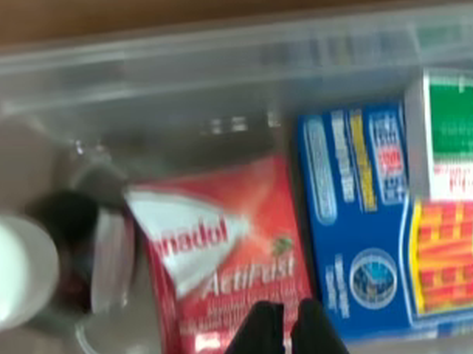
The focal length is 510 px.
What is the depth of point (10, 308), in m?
0.125
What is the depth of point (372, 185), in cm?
22.0
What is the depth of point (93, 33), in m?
0.258
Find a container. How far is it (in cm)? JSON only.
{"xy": [92, 115], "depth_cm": 20.8}
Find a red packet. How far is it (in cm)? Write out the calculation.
Location: (216, 216)
Endpoints: (154, 282), (303, 253)
Size in pixels = √((303 − 154)² + (282 − 253)²) = 152 px
Actual size ≈ 6.1 cm
Depth = focal length × actual size / size in pixels = 510 × 6.1 / 152 = 20.5 cm
